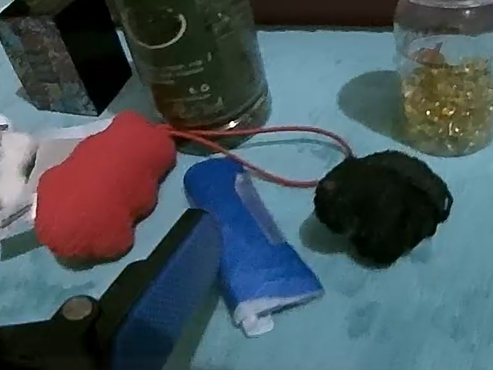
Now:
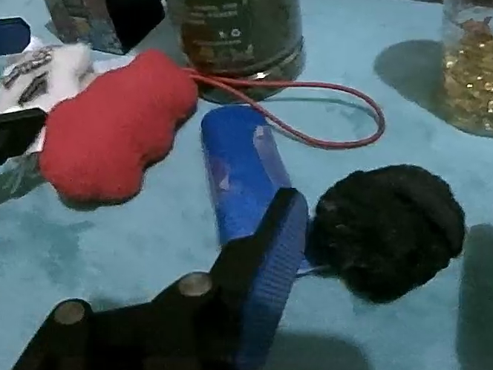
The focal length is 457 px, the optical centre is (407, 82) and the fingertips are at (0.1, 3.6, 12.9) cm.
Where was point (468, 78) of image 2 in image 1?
[425, 105]
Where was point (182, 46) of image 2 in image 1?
[154, 104]
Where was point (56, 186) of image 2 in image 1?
[53, 250]
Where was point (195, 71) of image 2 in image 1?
[170, 127]
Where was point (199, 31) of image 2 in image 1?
[170, 90]
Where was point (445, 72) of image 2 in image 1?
[403, 101]
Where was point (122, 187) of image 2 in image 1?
[115, 244]
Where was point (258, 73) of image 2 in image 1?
[230, 123]
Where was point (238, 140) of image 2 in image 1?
[220, 189]
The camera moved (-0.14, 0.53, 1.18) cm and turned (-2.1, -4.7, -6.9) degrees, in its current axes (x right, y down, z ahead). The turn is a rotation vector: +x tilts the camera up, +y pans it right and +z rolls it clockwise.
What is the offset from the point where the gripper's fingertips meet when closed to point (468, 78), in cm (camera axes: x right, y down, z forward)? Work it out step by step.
In image 1: (425, 105)
Lens distortion: small
Corrected for the turn = (425, 105) rotated by (2.1, 4.7, 6.9) degrees = (461, 93)
Shift in y = 93 - 78 = 15 px
Pixels from centre = 93 - 82 = 11 px
Depth = (focal length * move down - pixels from centre * move ahead) / shift = (457 * 0.53 - 11 * 1.18) / 15 = (242.21 - 12.98) / 15 = 229.23 / 15 = 15.3 cm
Right of the camera = (x - centre x) * depth / focal length = (468 - 407) * 15.3 / 457 = 2.0 cm
Down from the camera = (y - centre y) * depth / focal length = (78 - 82) * 15.3 / 457 = -0.1 cm
Offset = (right, down, depth) - fingertips = (2.0, -0.1, 15.3) - (0.1, 3.6, 12.9) = (1.9, -3.7, 2.4) cm
Would closing now pinch that exact spot? no
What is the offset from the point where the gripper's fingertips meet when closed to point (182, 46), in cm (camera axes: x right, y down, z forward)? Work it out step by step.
In image 1: (154, 104)
Lens distortion: too large to triangulate
Depth ≈ 17.5 cm
Right of the camera ≈ -9.5 cm
Down from the camera ≈ -1.5 cm
Offset = (right, down, depth) - fingertips = (-9.5, -1.5, 17.5) - (0.1, 3.6, 12.9) = (-9.6, -5.1, 4.6) cm
Would closing now pinch that exact spot? no
